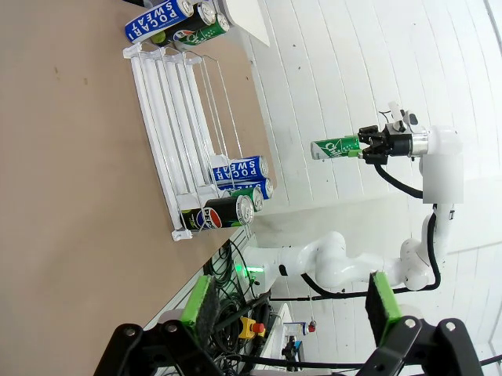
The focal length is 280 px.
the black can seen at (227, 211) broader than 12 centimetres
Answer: No
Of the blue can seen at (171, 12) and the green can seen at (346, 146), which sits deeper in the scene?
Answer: The green can
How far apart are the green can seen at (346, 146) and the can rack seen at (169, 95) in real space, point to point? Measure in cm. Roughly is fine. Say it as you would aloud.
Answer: Forty-five centimetres
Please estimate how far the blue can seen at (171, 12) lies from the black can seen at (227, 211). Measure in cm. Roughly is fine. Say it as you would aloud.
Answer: Thirty-seven centimetres
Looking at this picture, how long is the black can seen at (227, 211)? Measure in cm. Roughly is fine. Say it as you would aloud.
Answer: Fourteen centimetres
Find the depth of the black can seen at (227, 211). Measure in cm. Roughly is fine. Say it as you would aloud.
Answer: Forty-nine centimetres
